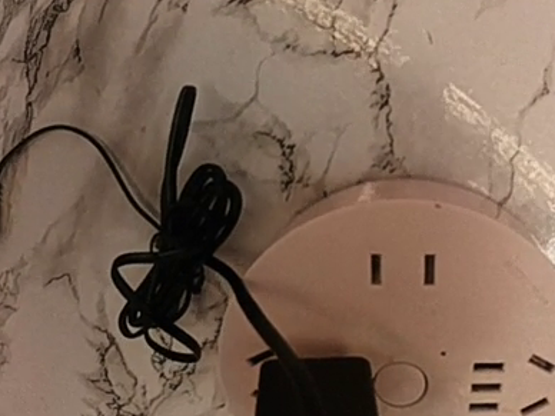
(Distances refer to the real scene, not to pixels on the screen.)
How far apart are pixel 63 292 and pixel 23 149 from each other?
0.058m

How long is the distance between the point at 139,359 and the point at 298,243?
96mm

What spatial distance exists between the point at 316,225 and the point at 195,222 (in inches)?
1.70

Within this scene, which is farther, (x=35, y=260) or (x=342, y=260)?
(x=35, y=260)

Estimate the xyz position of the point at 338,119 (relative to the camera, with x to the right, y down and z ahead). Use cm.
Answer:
(1.7, -2.5, 13.5)

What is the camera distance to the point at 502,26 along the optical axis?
4.60 inches

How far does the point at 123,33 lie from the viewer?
0.484 feet

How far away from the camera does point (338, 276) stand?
4.56 inches

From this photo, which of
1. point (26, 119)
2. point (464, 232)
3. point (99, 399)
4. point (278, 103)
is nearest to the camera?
point (464, 232)

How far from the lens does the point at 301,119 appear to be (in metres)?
0.138

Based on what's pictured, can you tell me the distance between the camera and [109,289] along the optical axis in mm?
171

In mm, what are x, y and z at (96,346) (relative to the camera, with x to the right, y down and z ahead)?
(-73, 55, 180)

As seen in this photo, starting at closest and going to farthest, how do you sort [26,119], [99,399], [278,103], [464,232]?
1. [464,232]
2. [278,103]
3. [26,119]
4. [99,399]

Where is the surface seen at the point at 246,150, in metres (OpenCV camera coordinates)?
(-0.009, -0.017, 0.145)

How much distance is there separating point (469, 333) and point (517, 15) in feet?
0.285

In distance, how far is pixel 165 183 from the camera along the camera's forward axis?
5.66 inches

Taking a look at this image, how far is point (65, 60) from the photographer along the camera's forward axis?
15.6cm

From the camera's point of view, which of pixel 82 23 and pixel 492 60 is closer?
pixel 492 60

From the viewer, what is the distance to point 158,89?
5.84 inches

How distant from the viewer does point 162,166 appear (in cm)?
15.4

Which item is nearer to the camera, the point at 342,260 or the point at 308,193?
the point at 342,260

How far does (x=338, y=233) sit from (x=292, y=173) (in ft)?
0.112
